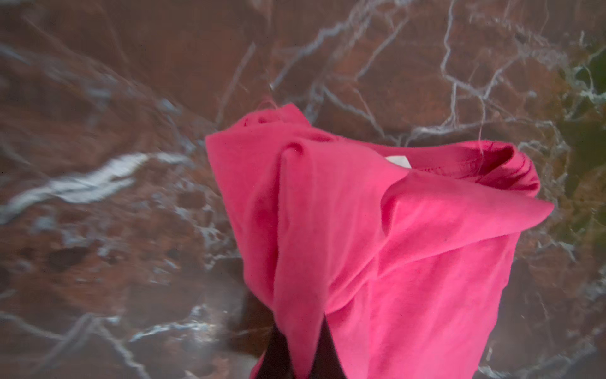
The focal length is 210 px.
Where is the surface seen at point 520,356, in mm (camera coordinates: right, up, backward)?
(225, -161, -218)

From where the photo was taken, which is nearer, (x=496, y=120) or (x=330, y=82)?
(x=330, y=82)

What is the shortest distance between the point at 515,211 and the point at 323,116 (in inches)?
6.51

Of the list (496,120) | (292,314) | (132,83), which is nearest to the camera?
(292,314)

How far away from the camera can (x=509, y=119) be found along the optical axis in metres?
0.19

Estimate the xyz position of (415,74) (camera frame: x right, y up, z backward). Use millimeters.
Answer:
(90, 85, -168)

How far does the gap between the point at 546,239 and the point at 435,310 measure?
14.9cm

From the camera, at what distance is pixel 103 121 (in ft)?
0.46

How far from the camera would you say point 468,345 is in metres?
0.18

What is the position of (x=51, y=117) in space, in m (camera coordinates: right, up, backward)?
(-0.160, 0.042, -0.135)

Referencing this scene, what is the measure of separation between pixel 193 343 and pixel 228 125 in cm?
15.9

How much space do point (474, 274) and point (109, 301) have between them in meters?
0.28

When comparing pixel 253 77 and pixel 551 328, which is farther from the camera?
pixel 551 328

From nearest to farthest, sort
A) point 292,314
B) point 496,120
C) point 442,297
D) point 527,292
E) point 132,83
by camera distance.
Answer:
1. point 292,314
2. point 132,83
3. point 442,297
4. point 496,120
5. point 527,292

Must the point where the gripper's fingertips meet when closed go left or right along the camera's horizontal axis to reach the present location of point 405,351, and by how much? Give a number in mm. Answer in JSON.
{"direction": "right", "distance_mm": 80}

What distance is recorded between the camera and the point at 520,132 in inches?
7.43

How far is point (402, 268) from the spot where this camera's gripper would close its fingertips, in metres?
0.10

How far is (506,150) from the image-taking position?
180mm

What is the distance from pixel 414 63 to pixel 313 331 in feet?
0.61

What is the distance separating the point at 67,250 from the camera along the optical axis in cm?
14.5

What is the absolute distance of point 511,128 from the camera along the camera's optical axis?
0.613ft

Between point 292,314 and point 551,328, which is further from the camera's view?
point 551,328

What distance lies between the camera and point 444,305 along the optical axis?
165mm

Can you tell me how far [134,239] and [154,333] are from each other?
0.227 ft

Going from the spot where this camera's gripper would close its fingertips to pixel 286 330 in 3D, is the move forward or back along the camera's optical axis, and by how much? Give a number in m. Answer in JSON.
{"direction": "back", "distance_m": 0.021}

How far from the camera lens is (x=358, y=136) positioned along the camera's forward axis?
16.7cm

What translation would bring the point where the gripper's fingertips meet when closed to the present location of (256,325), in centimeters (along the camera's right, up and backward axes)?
(-3.6, -5.2, -7.7)
